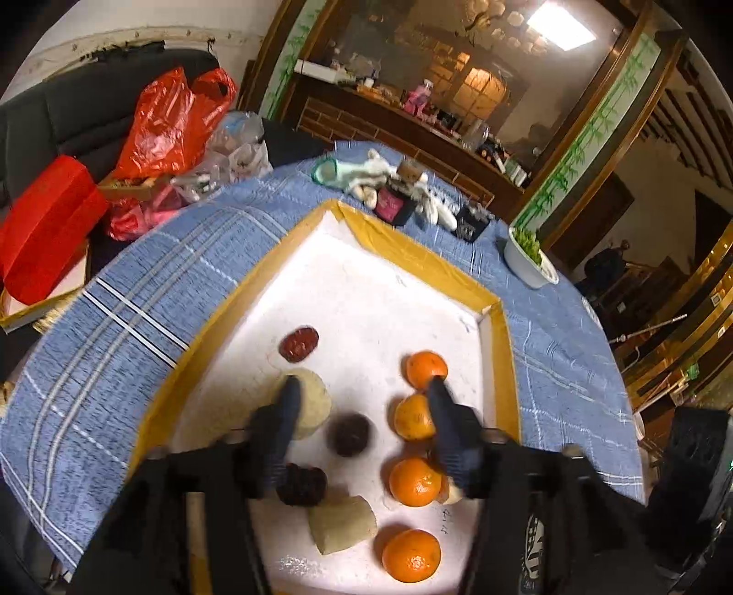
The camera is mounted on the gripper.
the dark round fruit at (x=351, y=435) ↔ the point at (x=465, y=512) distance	11.4 centimeters
